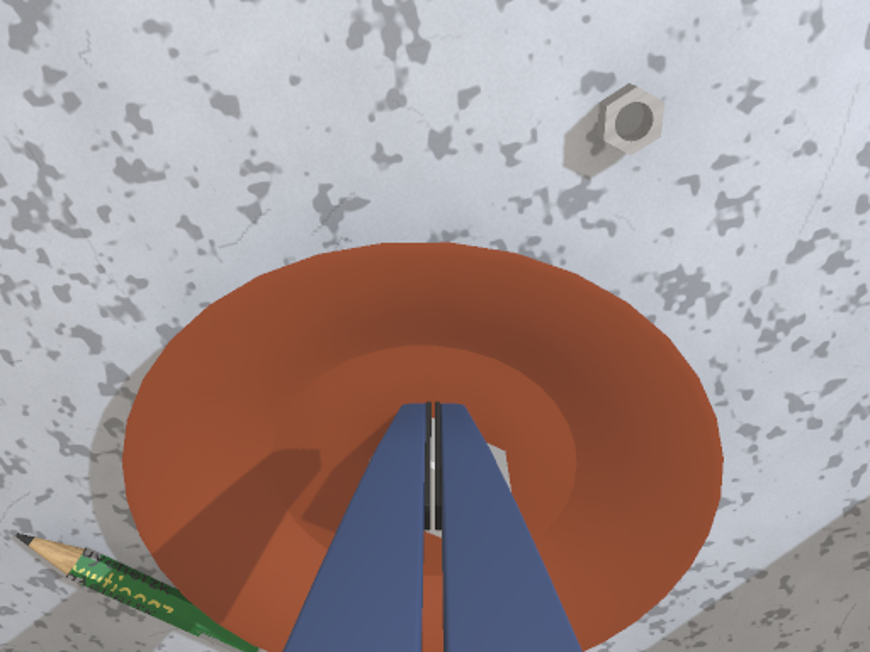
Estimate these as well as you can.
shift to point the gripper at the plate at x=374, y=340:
left by 0.016 m / up by 0.001 m
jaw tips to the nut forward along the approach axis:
0.033 m
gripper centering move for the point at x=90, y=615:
left by 0.133 m / down by 0.127 m
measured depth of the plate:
0.158 m
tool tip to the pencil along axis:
0.032 m
